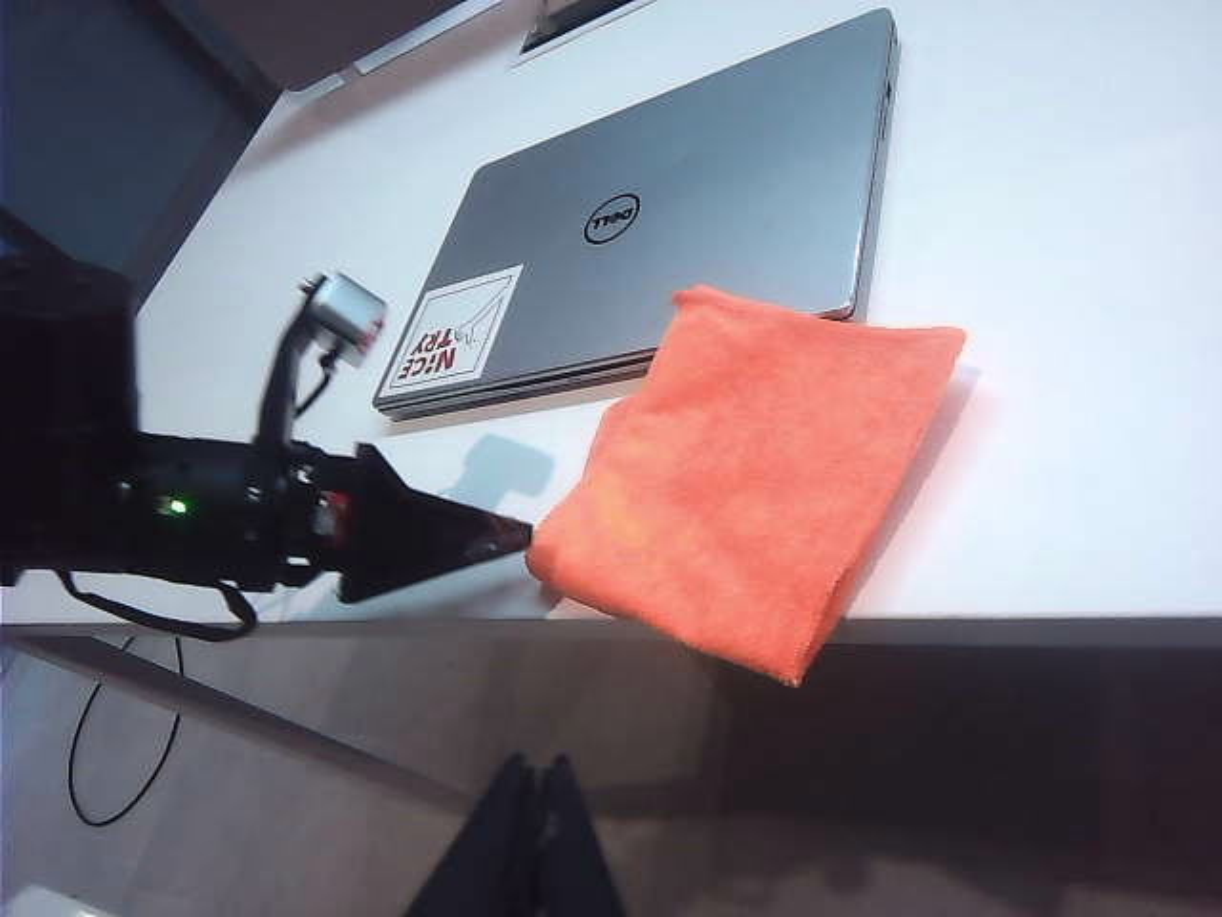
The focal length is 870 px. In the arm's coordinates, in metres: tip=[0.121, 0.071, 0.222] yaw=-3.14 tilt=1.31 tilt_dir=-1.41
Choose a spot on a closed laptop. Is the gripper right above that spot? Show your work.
Closed laptop: pixel (667, 213)
Going straight down, the gripper lands: below the picture
Error right in the picture ~ -0.075 m
Error up in the picture ~ 0.401 m
Picture right, in the arm's axes = (cos(yaw), sin(yaw)) = (cos(-3.14), sin(-3.14)) = (-1.000, -0.002)
Picture up, in the arm's axes = (-sin(yaw), cos(yaw)) = (0.002, -1.000)
Move = error right * picture right + error up * picture up = -0.075 * (-1.000, -0.002) + 0.401 * (0.002, -1.000) = (0.076, -0.401) m
New position = tip + move = (0.121, 0.071) + (0.076, -0.401) = (0.197, -0.330) m
Distance to move = sqrt(0.076**2 + (-0.401)**2) = 0.408 m
Lined up (within 0.02 m)? 0.408 >= 0.02, so no
